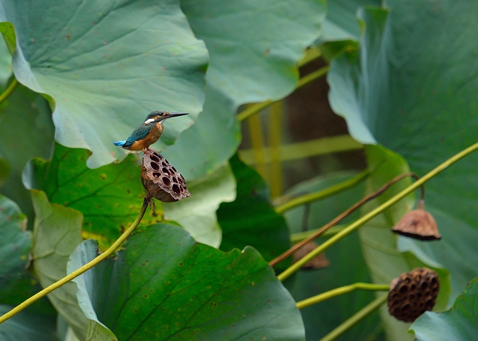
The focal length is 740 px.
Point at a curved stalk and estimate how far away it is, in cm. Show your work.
Position in the image: (342, 218)
Opposite edges: (269, 263), (414, 173)
Size in the image = √((414 − 269)² + (263 − 173)²) = 171 px
Actual size ≈ 36.9 cm
Depth = focal length × actual size ÷ size in the image = 740 × 36.9 ÷ 171 = 159.7 cm
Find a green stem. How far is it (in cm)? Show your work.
Position in the image: (341, 292)
Opposite edges: (295, 303), (388, 284)
Size in the image = √((388 − 295)² + (303 − 284)²) = 95 px
Actual size ≈ 19.6 cm
Depth = focal length × actual size ÷ size in the image = 740 × 19.6 ÷ 95 = 152.7 cm
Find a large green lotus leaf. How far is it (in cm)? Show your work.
Position in the image: (90, 189)
Opposite edges: (30, 163), (153, 221)
Size in the image = √((153 − 30)² + (221 − 163)²) = 136 px
Actual size ≈ 27.5 cm
Depth = focal length × actual size ÷ size in the image = 740 × 27.5 ÷ 136 = 149.6 cm
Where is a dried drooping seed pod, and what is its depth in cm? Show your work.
Position in the image: (413, 294)
Opposite edges: (393, 315), (434, 271)
Size in the image = √((434 − 393)² + (315 − 271)²) = 60 px
Actual size ≈ 11.8 cm
Depth = focal length × actual size ÷ size in the image = 740 × 11.8 ÷ 60 = 145.5 cm
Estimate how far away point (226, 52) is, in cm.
187.0
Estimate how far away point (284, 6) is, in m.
1.902
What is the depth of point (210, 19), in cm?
186.0
